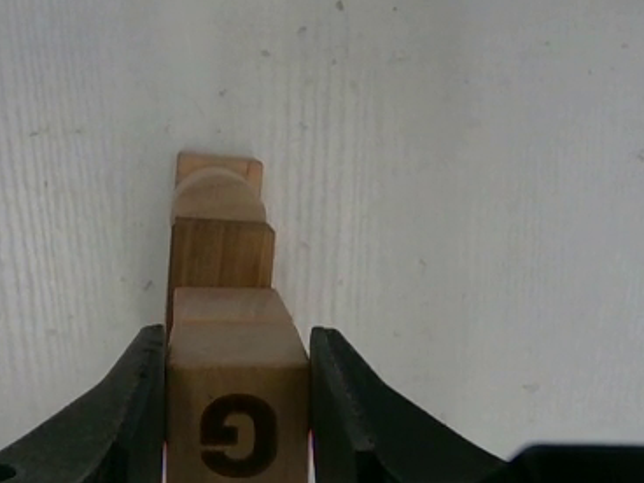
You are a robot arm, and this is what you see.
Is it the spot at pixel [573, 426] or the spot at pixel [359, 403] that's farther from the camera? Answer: The farther one is the spot at pixel [573, 426].
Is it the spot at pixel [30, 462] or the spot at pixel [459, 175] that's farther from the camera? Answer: The farther one is the spot at pixel [459, 175].
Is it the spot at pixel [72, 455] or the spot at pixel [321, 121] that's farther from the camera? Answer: The farther one is the spot at pixel [321, 121].
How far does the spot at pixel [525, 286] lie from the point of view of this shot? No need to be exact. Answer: Its depth is about 28 cm.
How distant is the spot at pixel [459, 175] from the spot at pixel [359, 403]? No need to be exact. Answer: Looks like 18 cm.
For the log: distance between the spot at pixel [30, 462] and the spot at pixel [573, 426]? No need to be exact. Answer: Best guess: 27 cm.
